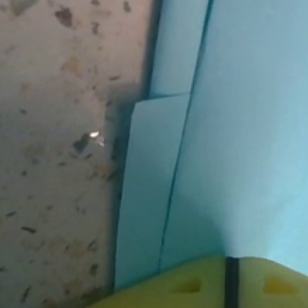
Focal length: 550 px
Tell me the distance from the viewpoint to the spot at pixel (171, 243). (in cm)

around 8.7 centimetres

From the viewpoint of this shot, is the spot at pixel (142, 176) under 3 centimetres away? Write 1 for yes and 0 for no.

0

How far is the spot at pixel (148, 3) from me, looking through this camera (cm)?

around 7.2 centimetres

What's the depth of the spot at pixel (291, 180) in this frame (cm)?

around 10.1 centimetres

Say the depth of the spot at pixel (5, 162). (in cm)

around 6.8 centimetres

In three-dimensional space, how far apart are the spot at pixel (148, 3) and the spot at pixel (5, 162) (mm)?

around 27 millimetres

